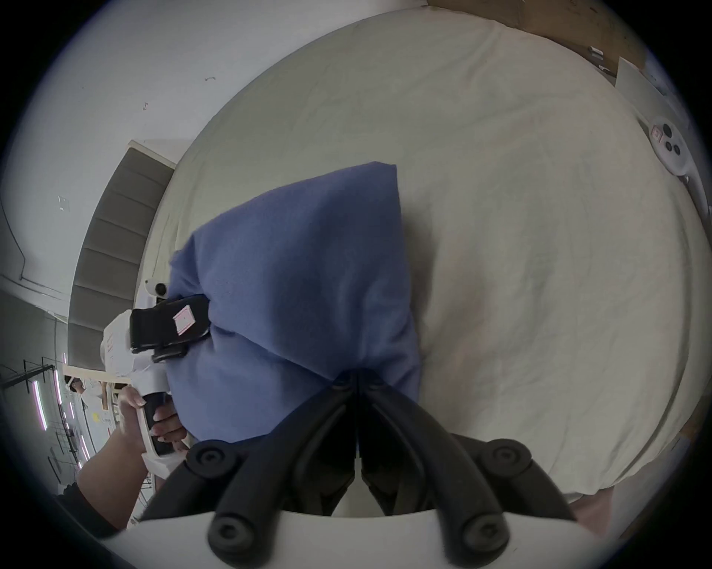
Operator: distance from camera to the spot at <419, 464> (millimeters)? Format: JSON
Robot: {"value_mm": 43}
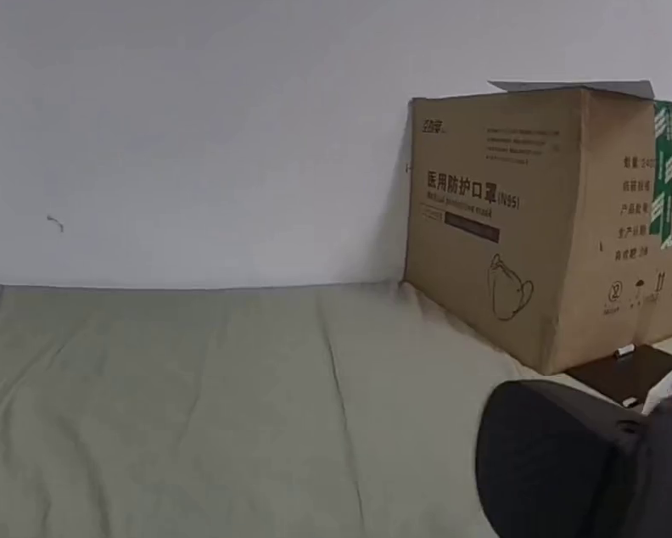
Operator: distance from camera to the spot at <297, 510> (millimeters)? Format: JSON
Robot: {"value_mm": 507}
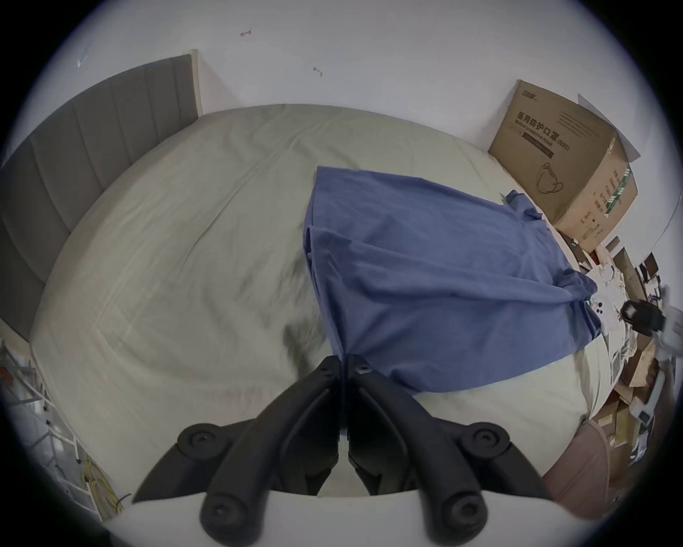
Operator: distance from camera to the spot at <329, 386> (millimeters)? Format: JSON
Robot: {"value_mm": 78}
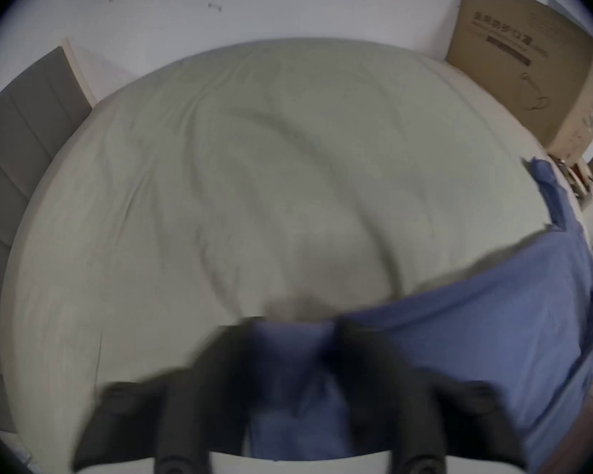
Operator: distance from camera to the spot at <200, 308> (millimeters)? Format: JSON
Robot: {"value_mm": 114}
